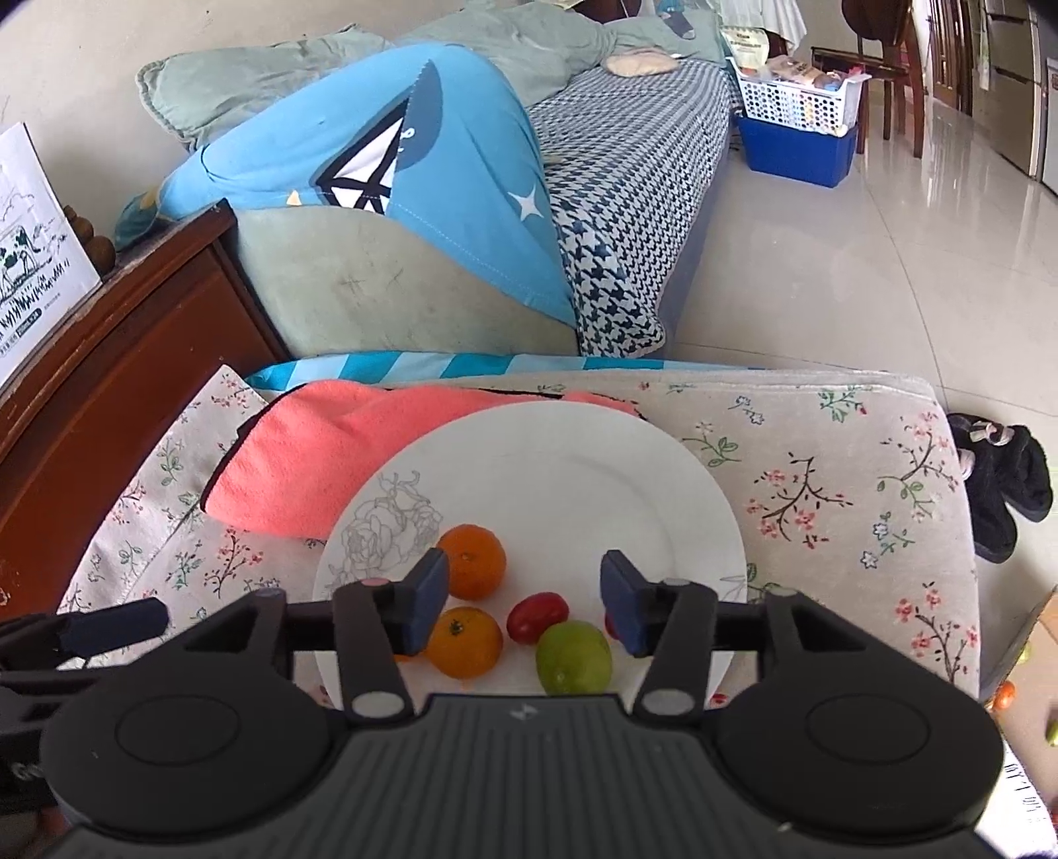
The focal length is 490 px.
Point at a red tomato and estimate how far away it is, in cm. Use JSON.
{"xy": [537, 616], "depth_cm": 19.3}
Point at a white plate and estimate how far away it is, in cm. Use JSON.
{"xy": [569, 456], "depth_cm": 26.0}
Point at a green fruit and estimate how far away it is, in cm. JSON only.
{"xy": [572, 656], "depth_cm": 17.0}
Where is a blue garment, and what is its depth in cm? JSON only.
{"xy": [410, 192], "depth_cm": 29.2}
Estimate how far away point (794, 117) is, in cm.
108.0
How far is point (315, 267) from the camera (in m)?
0.385
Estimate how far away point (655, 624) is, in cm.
8.8
